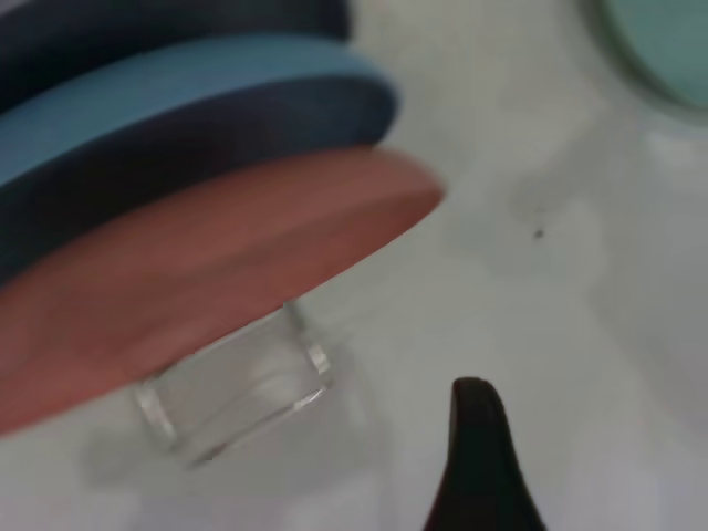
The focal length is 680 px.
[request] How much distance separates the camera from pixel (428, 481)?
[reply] About 38 cm
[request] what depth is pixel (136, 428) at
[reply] About 35 cm
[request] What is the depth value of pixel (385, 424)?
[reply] About 38 cm
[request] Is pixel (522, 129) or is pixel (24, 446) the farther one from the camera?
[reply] Pixel (522, 129)
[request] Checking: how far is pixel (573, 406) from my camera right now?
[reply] About 41 cm
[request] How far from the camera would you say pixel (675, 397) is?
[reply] About 42 cm
